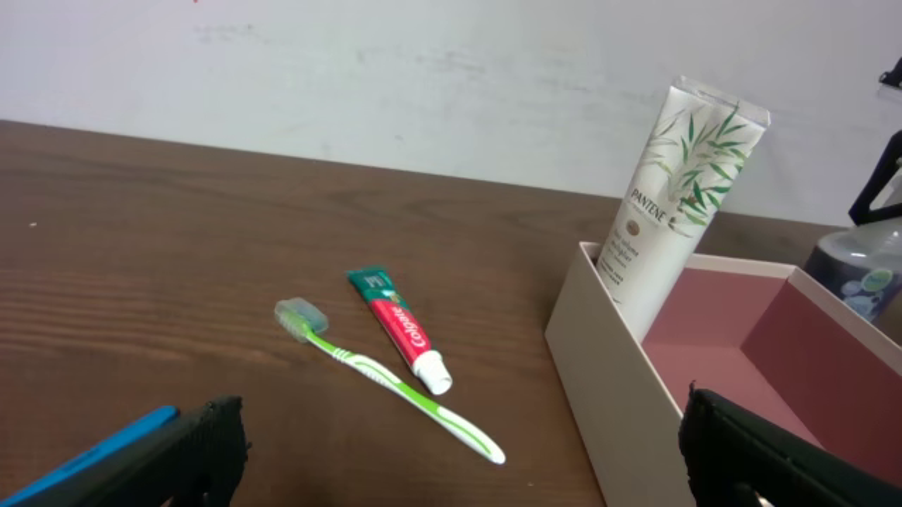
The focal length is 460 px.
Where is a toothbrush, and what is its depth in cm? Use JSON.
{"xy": [302, 318], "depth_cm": 32.4}
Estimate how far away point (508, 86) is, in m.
0.56
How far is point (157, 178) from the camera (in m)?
0.48
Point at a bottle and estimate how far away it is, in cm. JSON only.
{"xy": [853, 262], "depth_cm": 39.1}
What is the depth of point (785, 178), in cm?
66.1
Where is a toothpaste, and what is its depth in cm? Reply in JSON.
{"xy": [371, 280], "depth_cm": 37.5}
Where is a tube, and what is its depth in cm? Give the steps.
Pixel: (709, 127)
Opposite edges: (610, 291), (726, 95)
Size in the image = sqrt((726 - 610)^2 + (291 - 95)^2) = 228 px
True size: about 12.5 cm
Depth = focal length * true size / size in the image = 460 * 12.5 / 228 = 25.2 cm
